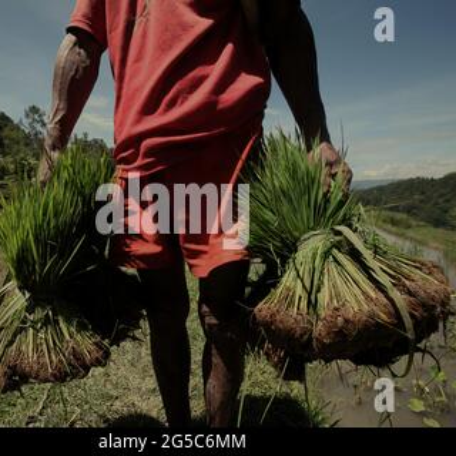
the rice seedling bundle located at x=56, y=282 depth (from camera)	1.228 metres
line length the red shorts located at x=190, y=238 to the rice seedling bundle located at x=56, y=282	0.293 metres
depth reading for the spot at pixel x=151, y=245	1.185 metres
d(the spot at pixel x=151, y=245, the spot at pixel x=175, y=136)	0.219 metres
